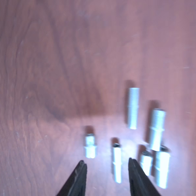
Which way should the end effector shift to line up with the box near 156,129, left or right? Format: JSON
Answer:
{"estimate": "right"}
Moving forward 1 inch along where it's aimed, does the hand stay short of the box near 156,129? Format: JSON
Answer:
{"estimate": true}
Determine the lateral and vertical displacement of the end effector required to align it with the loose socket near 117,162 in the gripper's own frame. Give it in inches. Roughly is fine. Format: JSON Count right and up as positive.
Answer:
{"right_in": 0, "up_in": -2}
